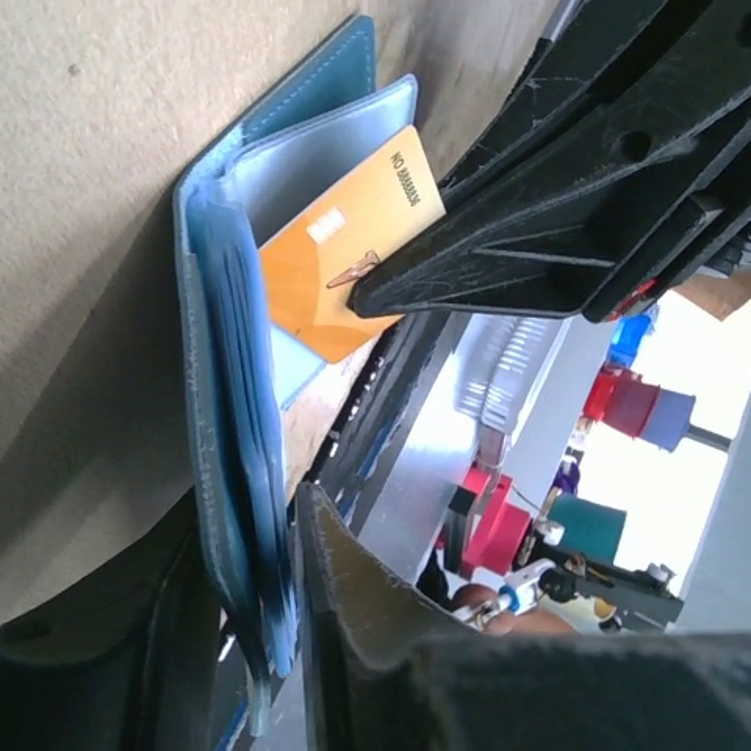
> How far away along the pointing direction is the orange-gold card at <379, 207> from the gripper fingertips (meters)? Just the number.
0.062
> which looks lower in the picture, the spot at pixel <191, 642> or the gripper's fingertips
the spot at pixel <191, 642>
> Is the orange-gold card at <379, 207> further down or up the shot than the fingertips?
up
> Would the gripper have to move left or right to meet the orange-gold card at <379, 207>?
right
